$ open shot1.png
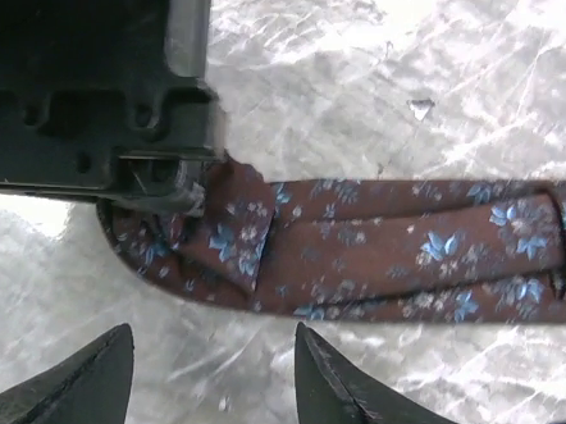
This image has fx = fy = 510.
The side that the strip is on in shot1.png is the right.
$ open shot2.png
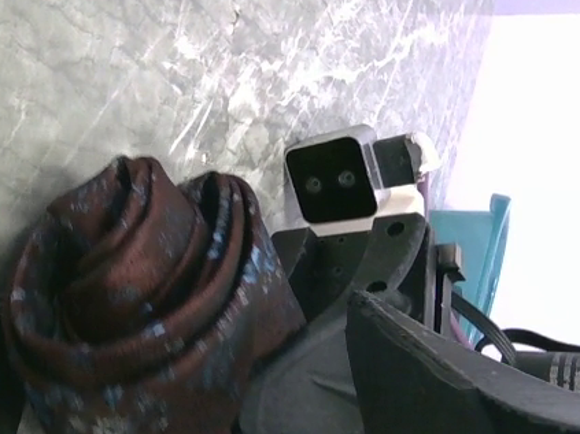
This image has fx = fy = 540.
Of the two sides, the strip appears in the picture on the left.
